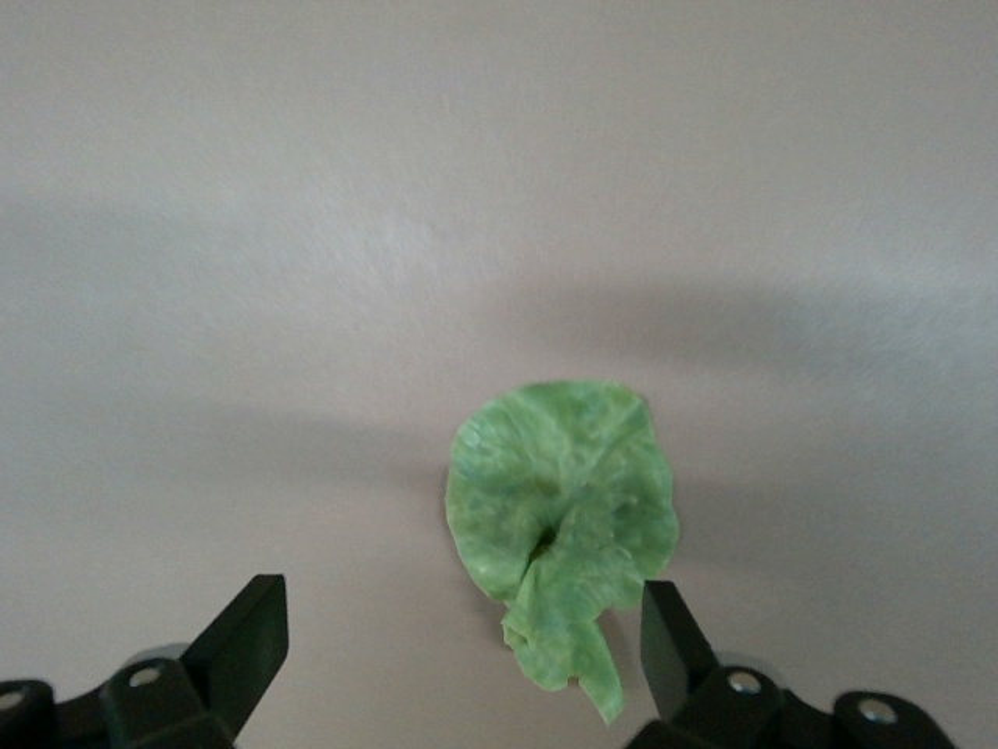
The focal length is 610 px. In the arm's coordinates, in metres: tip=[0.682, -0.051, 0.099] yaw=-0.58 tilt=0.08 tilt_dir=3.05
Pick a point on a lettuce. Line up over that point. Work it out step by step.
Lettuce: pixel (549, 623)
Going straight down, the gripper lands at: (496, 496)
Error right in the picture: about 0.022 m
Error up in the picture: about -0.057 m
Picture right, in the arm's axes = (cos(yaw), sin(yaw)) = (cos(-0.58), sin(-0.58)) = (0.836, -0.548)
Picture up, in the arm's axes = (-sin(yaw), cos(yaw)) = (0.548, 0.836)
Move = error right * picture right + error up * picture up = 0.022 * (0.836, -0.548) + (-0.057) * (0.548, 0.836) = (-0.013, -0.060) m
Goal = tip + move = (0.682, -0.051) + (-0.013, -0.060) = (0.669, -0.111) m
Length of the move = sqrt((-0.013)^2 + (-0.060)^2) = 0.061 m
Lined up to begin with (within 0.02 m)? 0.061 >= 0.02, so no
